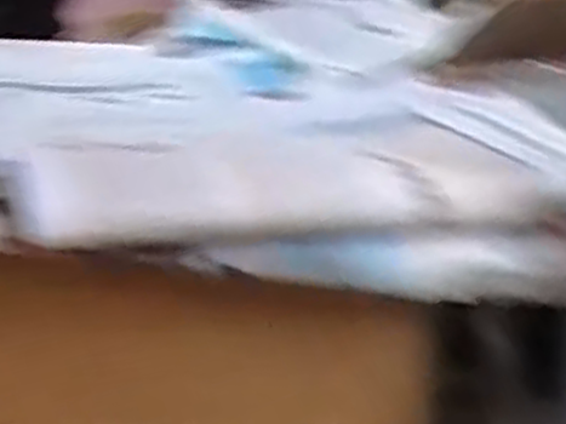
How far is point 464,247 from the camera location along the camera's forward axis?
533 mm

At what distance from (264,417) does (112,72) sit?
1.302 feet

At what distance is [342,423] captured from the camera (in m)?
0.67

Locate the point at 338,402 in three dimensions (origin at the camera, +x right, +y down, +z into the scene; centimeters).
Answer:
(4.0, 13.2, 67.0)

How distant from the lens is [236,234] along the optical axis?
0.53 m

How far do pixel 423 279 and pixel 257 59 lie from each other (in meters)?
0.46

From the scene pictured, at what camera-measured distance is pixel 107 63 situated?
36.72 inches

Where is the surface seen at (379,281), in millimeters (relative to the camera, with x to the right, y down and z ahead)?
(56, 40, 548)

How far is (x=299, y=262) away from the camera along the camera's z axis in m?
0.54

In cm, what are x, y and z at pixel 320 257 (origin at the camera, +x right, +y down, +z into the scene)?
(2.2, 2.5, 54.2)

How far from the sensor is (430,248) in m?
0.54

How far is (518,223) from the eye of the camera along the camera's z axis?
1.746 feet

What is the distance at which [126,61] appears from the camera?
3.159ft

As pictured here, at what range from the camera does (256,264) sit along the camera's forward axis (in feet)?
1.79
